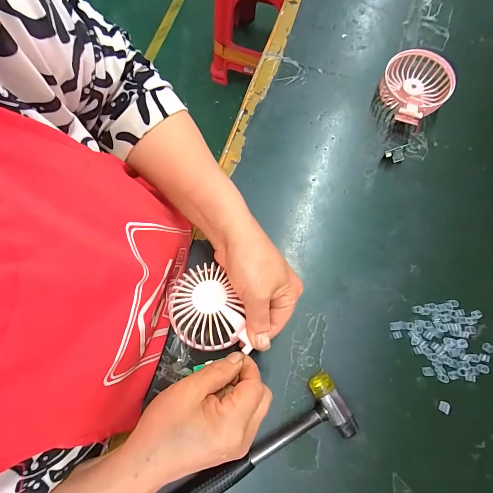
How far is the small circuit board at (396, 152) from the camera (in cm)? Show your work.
Edge pixels: (383, 155), (409, 145)
True span: about 3.6 cm
Apparent span = sqrt((409 - 383)^2 + (155 - 145)^2) = 28 px
Focal length: about 300 px
Depth = focal length * true span / apparent span = 300 * 3.6 / 28 = 38.6 cm
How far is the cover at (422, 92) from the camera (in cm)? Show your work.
Edge pixels: (385, 106), (444, 58)
True span: about 10.4 cm
Apparent span = sqrt((444 - 385)^2 + (106 - 58)^2) = 76 px
Depth = focal length * true span / apparent span = 300 * 10.4 / 76 = 41.1 cm
